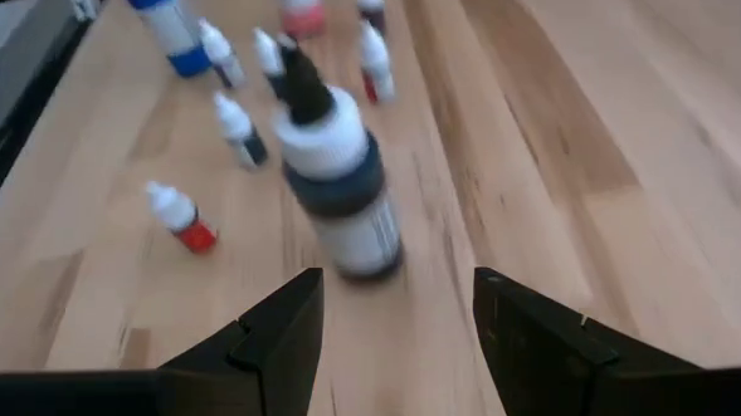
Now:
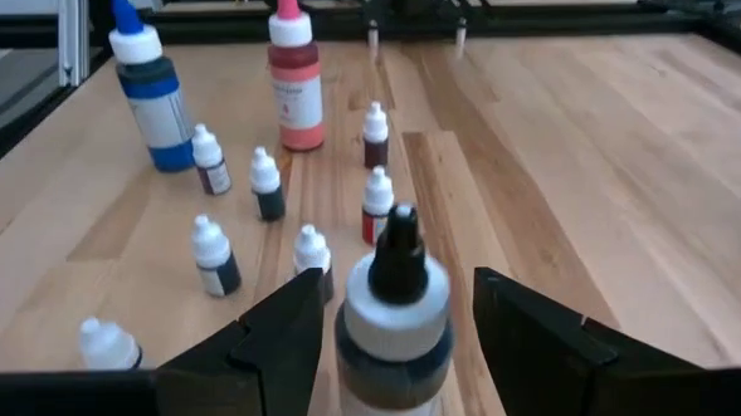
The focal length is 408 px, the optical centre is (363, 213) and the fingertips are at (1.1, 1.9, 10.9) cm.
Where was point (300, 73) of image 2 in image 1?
out of view
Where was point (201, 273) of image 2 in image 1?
[233, 150]
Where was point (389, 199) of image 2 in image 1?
[381, 55]
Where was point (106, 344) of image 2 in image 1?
[168, 201]
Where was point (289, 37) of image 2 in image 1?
out of view
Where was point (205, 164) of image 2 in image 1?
[218, 60]
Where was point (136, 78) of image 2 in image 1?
out of view
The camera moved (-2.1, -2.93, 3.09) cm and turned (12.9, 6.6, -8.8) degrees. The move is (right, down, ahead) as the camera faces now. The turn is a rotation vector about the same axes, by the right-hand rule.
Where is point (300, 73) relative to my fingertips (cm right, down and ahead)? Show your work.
In image 1: out of view, so can't triangulate
Depth by eye ≈ 27.5 cm
Right of the camera = (x - centre x) × depth / focal length = (300 - 363) × 27.5 / 408 = -4.2 cm
Down from the camera = (y - centre y) × depth / focal length = (73 - 213) × 27.5 / 408 = -9.4 cm
From the fingertips = (right, down, depth) - fingertips = (-4.2, -9.4, 27.5) - (1.1, 1.9, 10.9) = (-5.3, -11.3, 16.6) cm
Would the fingertips close on that exact spot? no
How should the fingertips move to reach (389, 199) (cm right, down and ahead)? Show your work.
In image 1: (381, 55)
Lens distortion: small
Corrected for the turn = (381, 55) rotated by (-12.9, -6.6, 8.8) degrees = (350, 154)
Disparity in y = 154 - 199 = -45 px
Pixels from centre = 154 - 213 = -59 px
Depth = (focal length × move down - pixels from centre × move ahead) / disparity = (408 × (-2.93) - (-59) × 3.09) / (-45) = (-1195.44 - (-182.31)) / (-45) = -1013.13 / (-45) = 22.5 cm
Right of the camera = (x - centre x) × depth / focal length = (389 - 363) × 22.5 / 408 = 1.4 cm
Down from the camera = (y - centre y) × depth / focal length = (199 - 213) × 22.5 / 408 = -0.8 cm
From the fingertips = (right, down, depth) - fingertips = (1.4, -0.8, 22.5) - (1.1, 1.9, 10.9) = (0.3, -2.7, 11.6) cm
Would the fingertips close on that exact spot? no
